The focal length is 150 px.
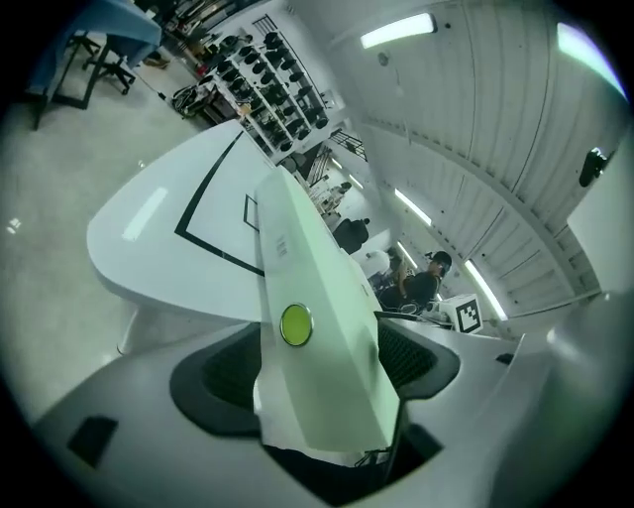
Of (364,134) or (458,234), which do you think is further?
(364,134)

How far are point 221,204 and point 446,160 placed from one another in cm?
267.7

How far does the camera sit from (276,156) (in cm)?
282.3

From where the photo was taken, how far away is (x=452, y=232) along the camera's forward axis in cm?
251.7

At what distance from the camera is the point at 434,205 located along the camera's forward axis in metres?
2.699

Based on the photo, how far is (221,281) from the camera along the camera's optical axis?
3.85 inches

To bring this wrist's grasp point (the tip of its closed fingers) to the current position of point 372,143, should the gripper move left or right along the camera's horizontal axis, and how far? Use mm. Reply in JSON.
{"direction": "right", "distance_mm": 1453}

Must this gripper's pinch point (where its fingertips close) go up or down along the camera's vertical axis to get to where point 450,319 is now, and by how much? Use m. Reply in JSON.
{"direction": "down", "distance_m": 0.062}

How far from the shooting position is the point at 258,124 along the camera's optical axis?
212.3 cm

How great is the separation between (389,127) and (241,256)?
3629mm

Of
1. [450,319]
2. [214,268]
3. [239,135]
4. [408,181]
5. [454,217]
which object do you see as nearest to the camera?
[214,268]

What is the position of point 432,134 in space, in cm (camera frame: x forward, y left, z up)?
(162.9, -175.5, 177.6)

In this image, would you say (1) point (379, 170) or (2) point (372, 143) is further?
(1) point (379, 170)

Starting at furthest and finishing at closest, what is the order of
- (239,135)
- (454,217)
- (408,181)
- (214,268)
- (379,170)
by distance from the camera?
1. (379,170)
2. (408,181)
3. (454,217)
4. (239,135)
5. (214,268)

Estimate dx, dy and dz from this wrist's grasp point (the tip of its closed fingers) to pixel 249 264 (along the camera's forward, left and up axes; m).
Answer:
(0.024, 0.074, 0.039)

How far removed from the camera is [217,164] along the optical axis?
0.167 metres

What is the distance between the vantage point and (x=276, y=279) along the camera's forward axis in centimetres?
12.8

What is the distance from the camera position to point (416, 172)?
2.648 m

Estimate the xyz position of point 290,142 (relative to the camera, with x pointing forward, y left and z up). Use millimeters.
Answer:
(2491, 535, 2053)

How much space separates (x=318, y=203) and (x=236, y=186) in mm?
512

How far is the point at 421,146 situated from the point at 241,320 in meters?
2.970

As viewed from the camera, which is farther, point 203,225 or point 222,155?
point 222,155

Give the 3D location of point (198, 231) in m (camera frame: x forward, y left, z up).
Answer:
(0.099, 0.094, 0.014)

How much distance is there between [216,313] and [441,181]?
3290 millimetres

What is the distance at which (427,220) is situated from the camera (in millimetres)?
2597

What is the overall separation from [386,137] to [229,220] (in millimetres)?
4022

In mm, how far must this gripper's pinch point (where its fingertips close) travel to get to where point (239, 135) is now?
487
